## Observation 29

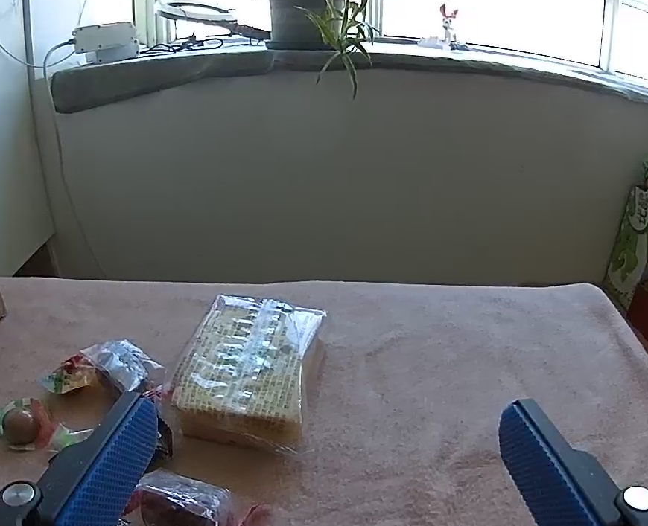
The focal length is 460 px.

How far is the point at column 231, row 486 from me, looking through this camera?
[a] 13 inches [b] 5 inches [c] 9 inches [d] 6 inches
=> c
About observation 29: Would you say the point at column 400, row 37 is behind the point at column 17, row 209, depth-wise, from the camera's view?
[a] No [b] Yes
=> b
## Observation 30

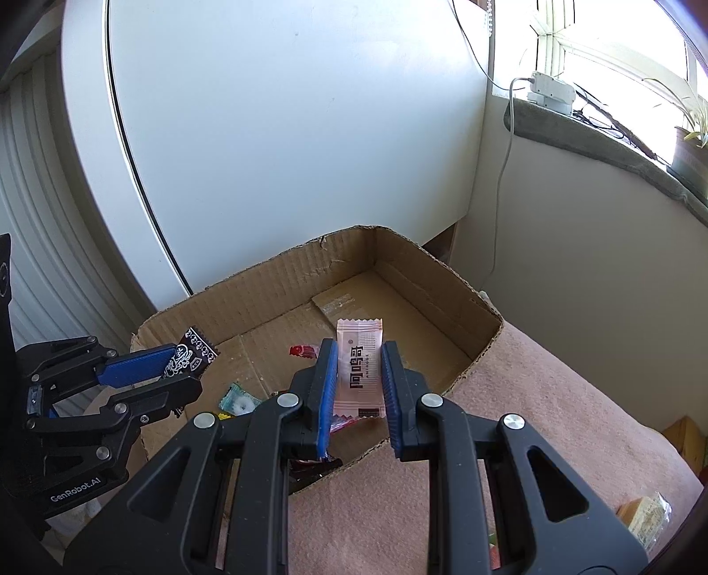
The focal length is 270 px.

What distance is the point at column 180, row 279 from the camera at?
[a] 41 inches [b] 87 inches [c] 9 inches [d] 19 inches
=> c
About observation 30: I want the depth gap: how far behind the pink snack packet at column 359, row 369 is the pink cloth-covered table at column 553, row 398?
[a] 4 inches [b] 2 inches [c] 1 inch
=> b
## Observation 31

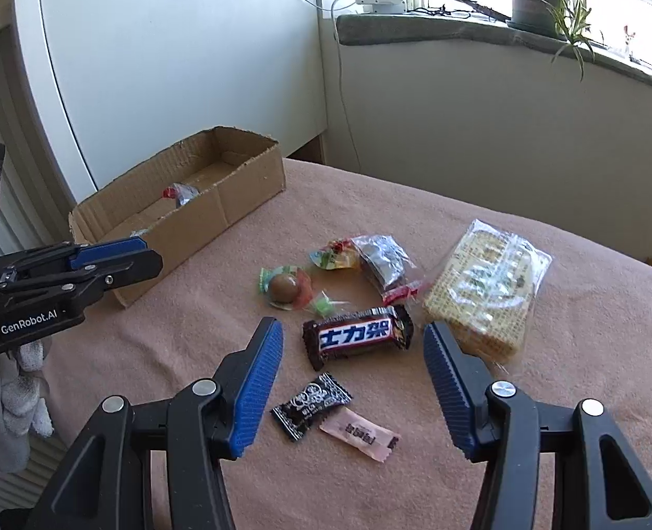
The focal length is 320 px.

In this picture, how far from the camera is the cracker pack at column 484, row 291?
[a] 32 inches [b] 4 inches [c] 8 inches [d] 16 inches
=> c
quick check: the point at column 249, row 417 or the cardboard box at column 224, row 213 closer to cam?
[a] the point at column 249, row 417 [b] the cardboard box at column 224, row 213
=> a
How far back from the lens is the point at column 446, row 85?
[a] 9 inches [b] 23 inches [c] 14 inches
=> b
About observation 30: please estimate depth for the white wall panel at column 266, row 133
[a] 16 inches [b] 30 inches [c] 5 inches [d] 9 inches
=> d
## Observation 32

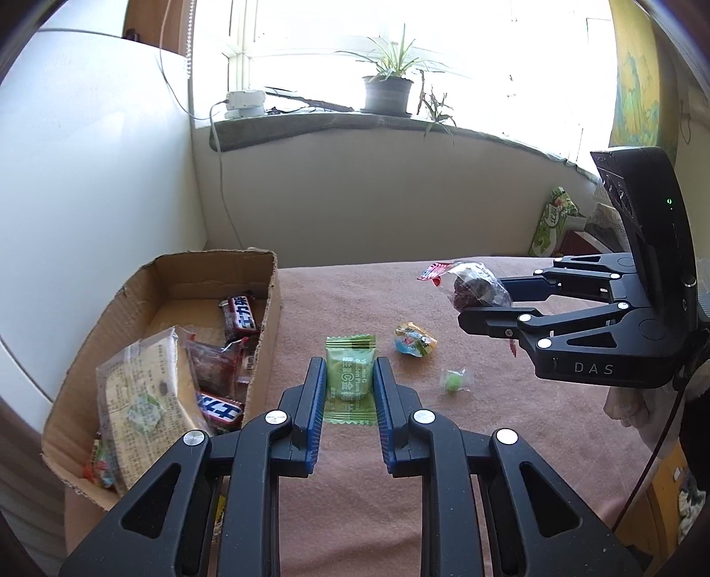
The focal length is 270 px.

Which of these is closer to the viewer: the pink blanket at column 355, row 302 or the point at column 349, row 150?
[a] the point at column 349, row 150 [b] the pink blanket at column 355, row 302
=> b
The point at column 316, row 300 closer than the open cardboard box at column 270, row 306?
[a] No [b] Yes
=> a
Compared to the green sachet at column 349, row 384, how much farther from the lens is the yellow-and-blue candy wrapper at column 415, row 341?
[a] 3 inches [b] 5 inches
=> b
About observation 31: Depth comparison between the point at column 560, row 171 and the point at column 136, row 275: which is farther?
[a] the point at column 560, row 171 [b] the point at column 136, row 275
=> a
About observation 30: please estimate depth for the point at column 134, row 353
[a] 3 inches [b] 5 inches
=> b
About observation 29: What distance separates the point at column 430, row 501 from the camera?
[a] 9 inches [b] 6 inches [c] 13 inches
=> a
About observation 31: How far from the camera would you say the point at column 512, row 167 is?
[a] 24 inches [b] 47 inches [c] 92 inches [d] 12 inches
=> a
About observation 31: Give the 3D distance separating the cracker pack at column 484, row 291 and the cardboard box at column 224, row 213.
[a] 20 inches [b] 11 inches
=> b
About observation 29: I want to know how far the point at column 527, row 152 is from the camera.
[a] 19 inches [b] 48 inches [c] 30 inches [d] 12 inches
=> c
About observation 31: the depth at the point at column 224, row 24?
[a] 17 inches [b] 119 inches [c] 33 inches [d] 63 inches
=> a
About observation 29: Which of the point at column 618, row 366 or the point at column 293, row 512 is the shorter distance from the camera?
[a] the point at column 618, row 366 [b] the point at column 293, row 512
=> b
